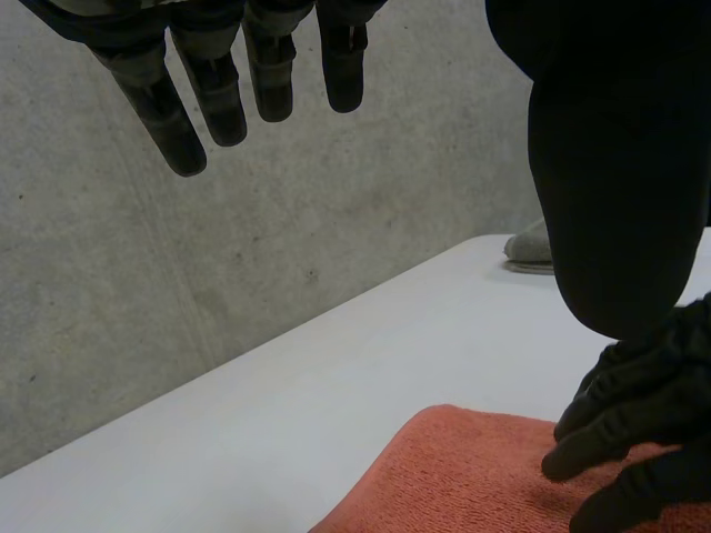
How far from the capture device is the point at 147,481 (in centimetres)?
43.1

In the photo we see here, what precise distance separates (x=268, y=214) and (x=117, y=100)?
264 millimetres

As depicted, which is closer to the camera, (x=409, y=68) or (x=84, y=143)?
(x=84, y=143)

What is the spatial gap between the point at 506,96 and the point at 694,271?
681mm

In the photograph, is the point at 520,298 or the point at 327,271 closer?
the point at 520,298

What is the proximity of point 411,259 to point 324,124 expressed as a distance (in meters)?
0.32

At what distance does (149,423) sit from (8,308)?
223 millimetres

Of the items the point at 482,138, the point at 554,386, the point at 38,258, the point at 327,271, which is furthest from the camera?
the point at 482,138

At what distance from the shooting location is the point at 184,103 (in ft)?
2.09

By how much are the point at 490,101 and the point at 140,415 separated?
95.7 centimetres

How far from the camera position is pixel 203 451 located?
45.4 cm

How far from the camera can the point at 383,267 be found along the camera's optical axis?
86.9cm

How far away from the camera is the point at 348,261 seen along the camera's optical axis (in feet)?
2.69

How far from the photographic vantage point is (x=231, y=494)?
37.6 cm

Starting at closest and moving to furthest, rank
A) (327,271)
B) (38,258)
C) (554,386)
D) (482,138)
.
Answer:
(554,386) < (38,258) < (327,271) < (482,138)

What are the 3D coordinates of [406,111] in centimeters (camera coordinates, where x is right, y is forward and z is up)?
(10.0, 87.8, 32.1)

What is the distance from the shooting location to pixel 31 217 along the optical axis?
0.54m

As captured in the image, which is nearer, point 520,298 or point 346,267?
point 520,298

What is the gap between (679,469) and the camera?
0.19 meters

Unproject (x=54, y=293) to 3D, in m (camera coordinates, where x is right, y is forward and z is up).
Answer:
(-0.390, 0.559, -0.030)

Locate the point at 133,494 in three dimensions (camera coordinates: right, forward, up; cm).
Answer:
(-21.5, 41.7, -21.7)

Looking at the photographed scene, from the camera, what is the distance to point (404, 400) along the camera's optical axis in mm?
441

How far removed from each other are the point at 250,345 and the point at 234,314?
59mm
